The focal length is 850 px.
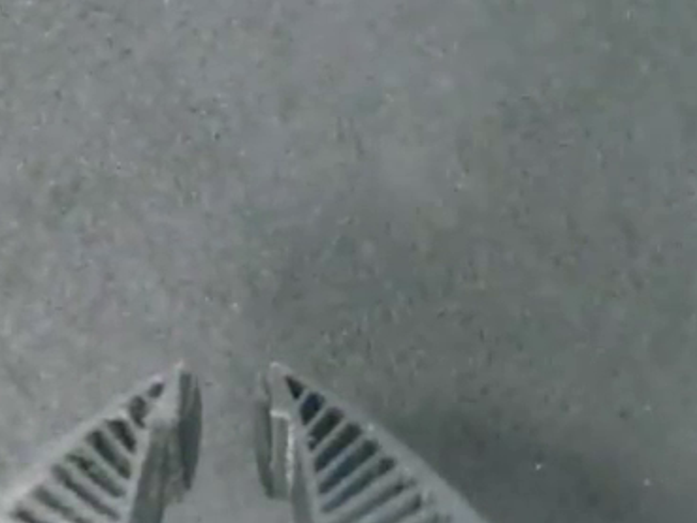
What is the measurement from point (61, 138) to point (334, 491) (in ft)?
0.335

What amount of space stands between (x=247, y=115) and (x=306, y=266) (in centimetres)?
3.3

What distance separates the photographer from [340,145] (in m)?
0.171

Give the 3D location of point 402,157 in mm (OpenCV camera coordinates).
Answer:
(11, -21, 171)

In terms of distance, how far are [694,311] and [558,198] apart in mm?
33

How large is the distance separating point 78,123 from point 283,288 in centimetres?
5.4

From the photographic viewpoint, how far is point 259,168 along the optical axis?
170mm

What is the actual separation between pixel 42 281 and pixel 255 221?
0.142ft

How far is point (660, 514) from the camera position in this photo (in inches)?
6.22

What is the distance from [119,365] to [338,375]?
42mm

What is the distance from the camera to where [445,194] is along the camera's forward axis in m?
0.170

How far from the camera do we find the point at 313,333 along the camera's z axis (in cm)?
16.3

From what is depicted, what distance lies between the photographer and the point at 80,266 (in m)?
0.164

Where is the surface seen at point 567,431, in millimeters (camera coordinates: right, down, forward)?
(40, 31, 161)

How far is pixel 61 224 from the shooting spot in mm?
165

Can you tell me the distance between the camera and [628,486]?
0.159m

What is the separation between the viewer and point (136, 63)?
174 millimetres

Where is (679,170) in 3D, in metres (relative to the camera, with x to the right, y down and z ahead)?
(0.064, -0.018, 0.173)
